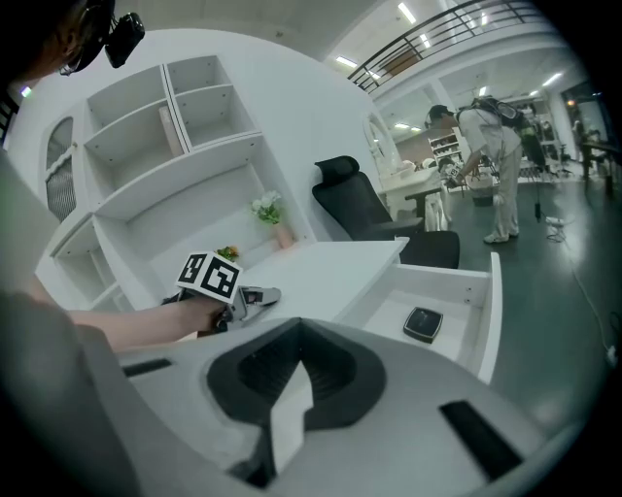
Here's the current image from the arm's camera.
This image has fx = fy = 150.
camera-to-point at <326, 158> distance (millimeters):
934
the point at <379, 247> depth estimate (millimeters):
351
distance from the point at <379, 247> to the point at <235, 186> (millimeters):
707
